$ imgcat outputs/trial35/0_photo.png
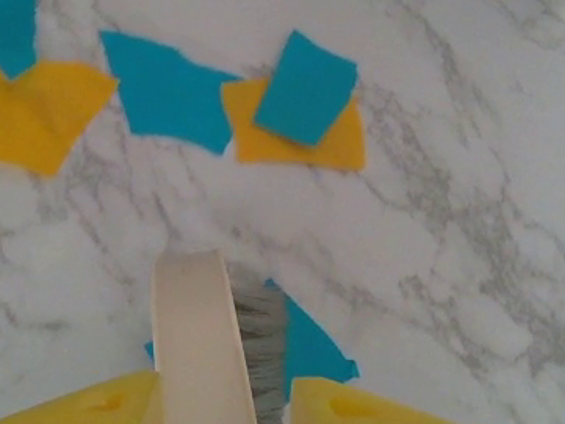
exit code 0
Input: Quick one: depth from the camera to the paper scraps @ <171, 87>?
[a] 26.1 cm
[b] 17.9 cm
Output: a
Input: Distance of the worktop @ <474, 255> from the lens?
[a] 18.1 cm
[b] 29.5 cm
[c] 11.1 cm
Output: b
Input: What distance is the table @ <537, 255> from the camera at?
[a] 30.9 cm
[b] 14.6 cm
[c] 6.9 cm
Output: a
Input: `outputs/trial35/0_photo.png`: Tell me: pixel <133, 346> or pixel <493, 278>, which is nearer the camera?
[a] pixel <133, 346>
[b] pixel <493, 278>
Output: a
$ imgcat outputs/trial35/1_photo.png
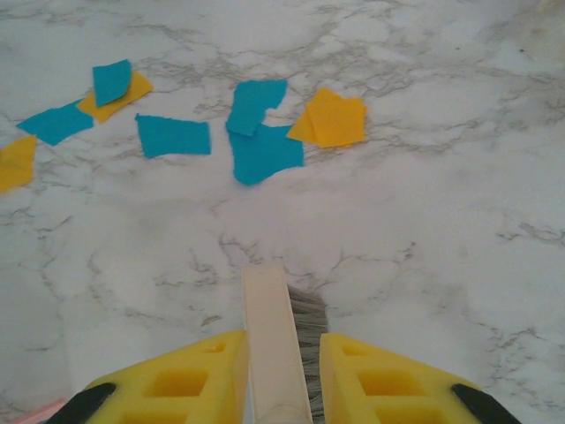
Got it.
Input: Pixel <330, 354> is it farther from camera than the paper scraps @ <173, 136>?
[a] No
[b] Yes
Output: a
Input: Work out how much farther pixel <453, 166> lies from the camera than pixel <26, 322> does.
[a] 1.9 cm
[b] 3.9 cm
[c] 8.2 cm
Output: b
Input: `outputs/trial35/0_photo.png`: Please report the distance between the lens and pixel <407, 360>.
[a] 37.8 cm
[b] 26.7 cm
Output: b
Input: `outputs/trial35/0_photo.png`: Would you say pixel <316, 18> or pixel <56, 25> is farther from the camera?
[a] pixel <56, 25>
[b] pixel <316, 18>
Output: b
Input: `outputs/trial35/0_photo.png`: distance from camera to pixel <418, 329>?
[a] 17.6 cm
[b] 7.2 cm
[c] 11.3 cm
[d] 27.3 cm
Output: d
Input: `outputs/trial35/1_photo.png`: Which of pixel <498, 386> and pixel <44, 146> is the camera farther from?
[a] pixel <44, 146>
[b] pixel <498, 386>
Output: a
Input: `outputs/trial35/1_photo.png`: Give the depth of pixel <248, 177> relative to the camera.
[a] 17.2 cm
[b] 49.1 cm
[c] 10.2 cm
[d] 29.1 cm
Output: d
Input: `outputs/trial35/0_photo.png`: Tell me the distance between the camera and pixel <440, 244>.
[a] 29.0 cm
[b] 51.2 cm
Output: a
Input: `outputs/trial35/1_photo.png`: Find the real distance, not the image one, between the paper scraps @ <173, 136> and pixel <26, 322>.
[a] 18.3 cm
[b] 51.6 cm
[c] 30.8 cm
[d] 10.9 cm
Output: a
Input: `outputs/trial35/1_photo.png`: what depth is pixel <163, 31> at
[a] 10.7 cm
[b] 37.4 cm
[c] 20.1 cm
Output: b
